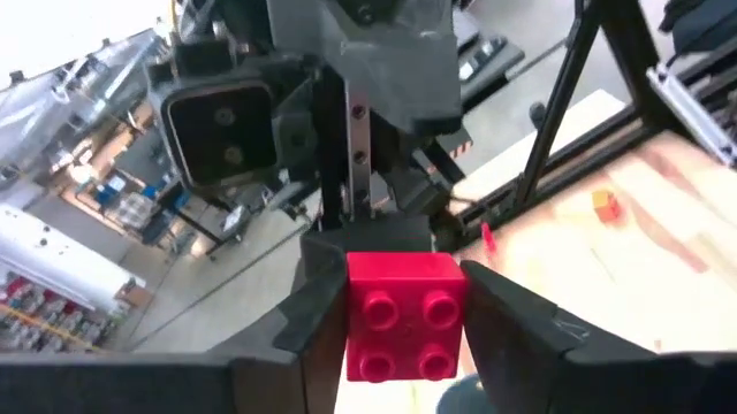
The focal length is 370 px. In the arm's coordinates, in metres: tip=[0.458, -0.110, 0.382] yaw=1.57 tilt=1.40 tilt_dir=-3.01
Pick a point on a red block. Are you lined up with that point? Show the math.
Red block: pixel (402, 316)
Going straight down, the gripper lands at: (406, 275)
Error right in the image ≈ -0.001 m
Error up in the image ≈ -0.017 m
Image right, in the arm's axes = (cos(yaw), sin(yaw)) = (cos(1.57), sin(1.57)) = (0.001, 1.000)
Image up, in the arm's axes = (-sin(yaw), cos(yaw)) = (-1.000, 0.001)
Move = error right × image right + error up × image up = -0.001 × (0.001, 1.000) + (-0.017) × (-1.000, 0.001) = (0.017, -0.001) m
New position = tip + move = (0.458, -0.110) + (0.017, -0.001) = (0.475, -0.111) m
Length of the move = √(0.017² + (-0.001)²) = 0.017 m
Lined up (within 0.02 m)? 0.017 < 0.02, so yes
